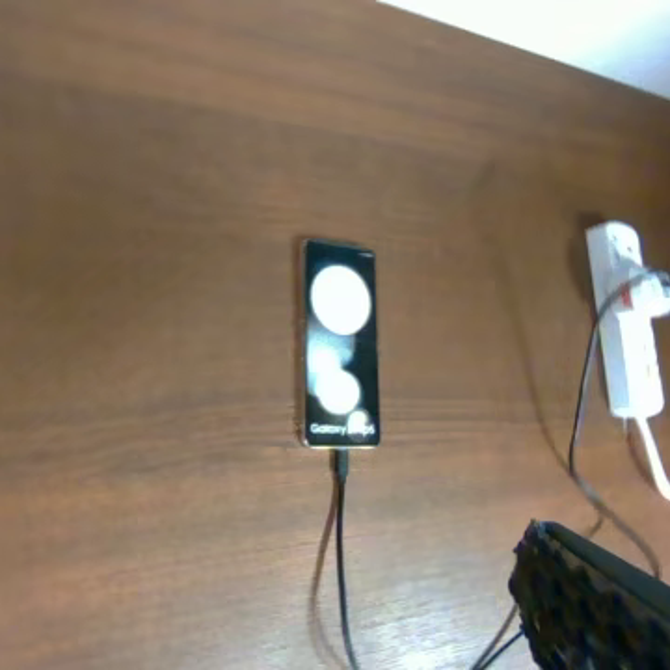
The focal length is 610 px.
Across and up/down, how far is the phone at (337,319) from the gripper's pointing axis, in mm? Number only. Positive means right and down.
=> [63, 130]
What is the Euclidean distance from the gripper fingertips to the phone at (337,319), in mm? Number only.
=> 400
